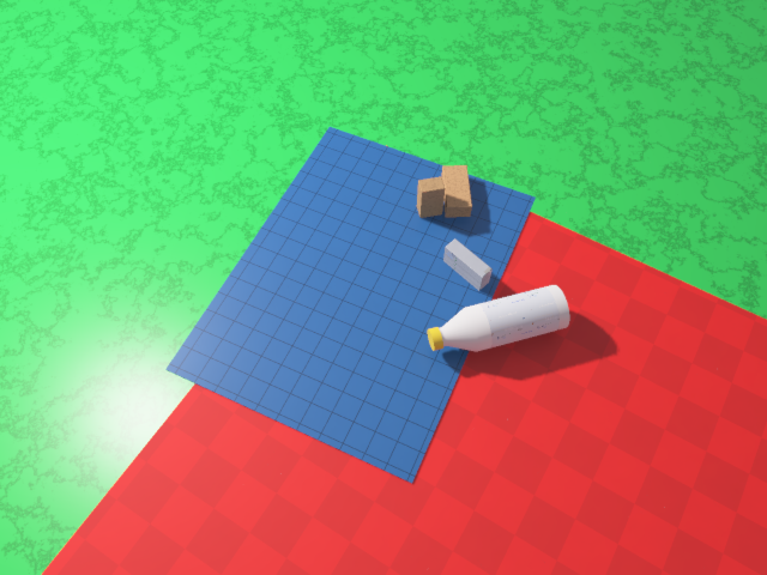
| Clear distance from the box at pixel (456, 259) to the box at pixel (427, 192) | 7 cm |
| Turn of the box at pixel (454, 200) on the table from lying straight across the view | 88 degrees |
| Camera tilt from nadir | 30 degrees |
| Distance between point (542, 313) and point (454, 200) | 24 cm |
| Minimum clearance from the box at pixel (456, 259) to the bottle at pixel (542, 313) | 4 cm |
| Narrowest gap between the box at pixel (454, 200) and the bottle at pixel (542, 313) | 17 cm |
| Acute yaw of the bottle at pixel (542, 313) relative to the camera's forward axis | 75 degrees |
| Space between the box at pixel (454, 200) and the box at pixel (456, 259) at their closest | 7 cm |
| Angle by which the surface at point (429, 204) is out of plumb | 0 degrees |
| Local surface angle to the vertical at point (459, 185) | 90 degrees |
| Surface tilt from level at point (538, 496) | 0 degrees |
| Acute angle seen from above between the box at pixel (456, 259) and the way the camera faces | 43 degrees |
